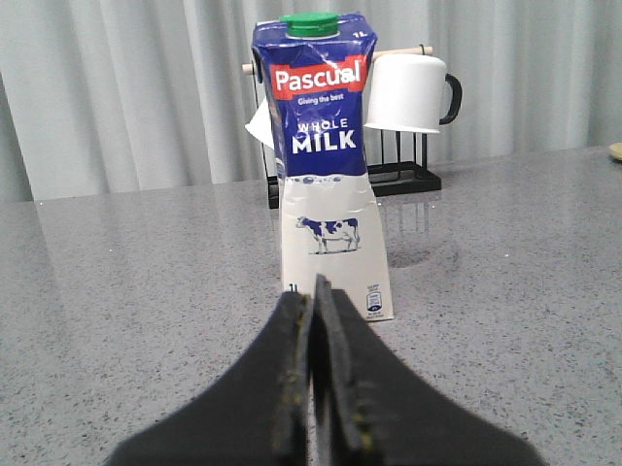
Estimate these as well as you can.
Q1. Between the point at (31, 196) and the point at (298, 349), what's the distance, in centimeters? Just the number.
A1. 80.6

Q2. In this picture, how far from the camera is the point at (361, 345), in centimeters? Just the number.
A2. 8.5

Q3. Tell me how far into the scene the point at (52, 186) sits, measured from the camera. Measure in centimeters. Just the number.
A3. 74.0

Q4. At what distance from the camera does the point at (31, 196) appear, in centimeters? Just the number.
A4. 75.8

